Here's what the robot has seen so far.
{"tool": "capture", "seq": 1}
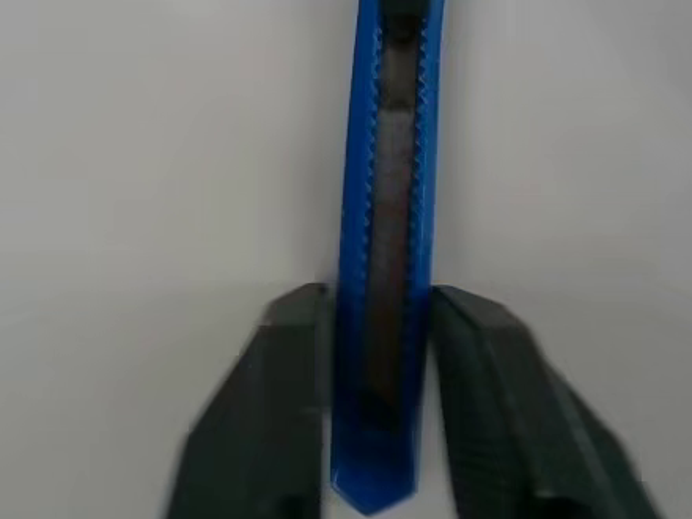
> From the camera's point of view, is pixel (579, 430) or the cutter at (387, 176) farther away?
cutter at (387, 176)
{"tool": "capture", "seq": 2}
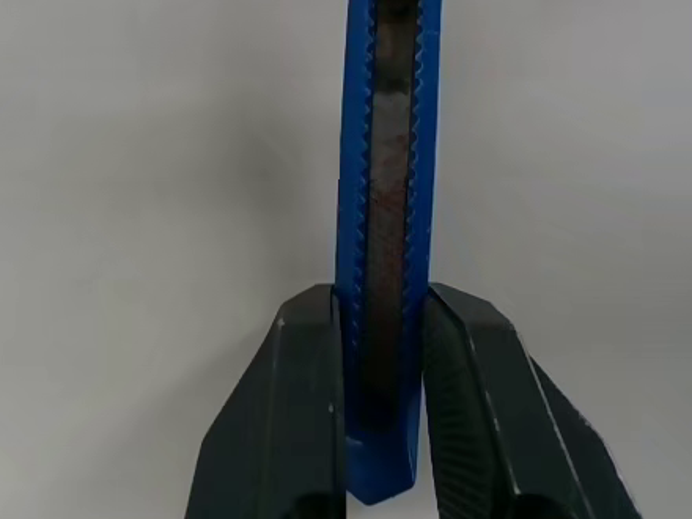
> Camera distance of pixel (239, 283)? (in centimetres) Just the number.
11.3
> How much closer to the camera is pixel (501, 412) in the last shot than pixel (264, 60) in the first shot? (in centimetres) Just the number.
4.3
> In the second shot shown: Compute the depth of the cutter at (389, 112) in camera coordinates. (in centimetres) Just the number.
9.3
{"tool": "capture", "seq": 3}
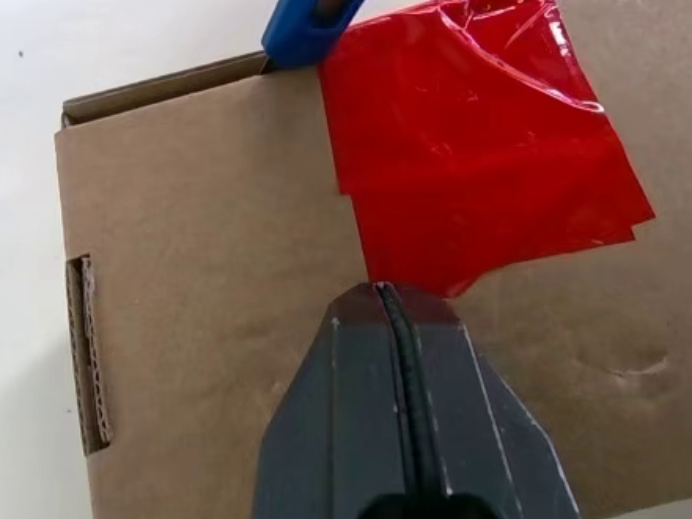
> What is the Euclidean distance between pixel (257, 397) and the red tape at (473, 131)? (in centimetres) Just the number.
5.9
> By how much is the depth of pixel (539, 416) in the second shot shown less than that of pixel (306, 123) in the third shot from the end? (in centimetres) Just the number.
4.1
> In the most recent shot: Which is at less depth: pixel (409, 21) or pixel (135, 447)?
pixel (135, 447)
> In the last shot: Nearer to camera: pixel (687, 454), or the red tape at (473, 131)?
pixel (687, 454)
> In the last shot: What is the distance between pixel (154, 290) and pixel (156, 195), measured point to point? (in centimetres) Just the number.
1.8
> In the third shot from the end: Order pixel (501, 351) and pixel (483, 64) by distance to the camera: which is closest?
pixel (501, 351)
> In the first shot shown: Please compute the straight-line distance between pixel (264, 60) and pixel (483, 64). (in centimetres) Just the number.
3.8
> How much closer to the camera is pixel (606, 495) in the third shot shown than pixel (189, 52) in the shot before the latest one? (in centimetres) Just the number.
2.8
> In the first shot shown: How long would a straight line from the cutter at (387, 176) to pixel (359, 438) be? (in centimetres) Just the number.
4.1
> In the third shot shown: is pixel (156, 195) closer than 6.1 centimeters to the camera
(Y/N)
N
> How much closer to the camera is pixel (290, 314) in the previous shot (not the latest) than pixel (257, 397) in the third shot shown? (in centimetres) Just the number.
2.1
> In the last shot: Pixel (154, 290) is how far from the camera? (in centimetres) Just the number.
10.8
